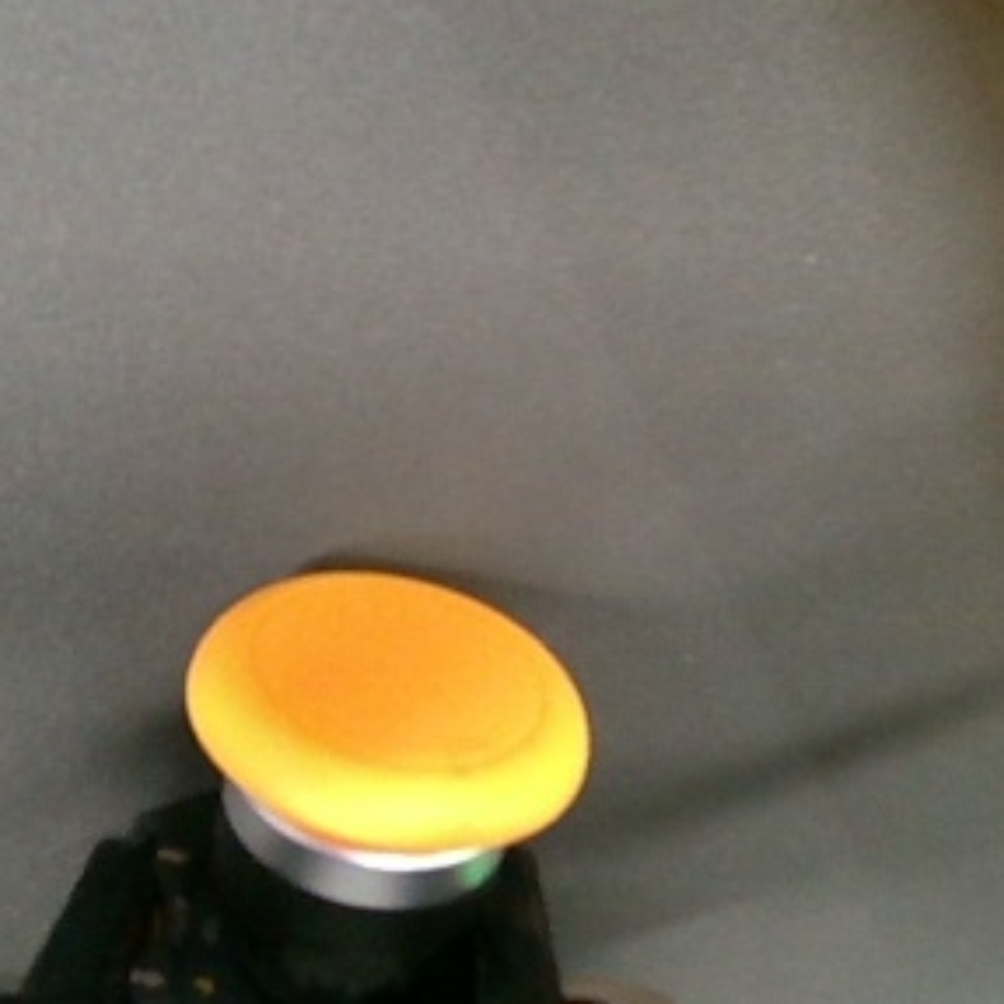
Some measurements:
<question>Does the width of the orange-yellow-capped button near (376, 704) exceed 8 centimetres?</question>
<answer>No</answer>
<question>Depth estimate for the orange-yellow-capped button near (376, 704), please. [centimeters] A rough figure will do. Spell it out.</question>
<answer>Thirteen centimetres</answer>
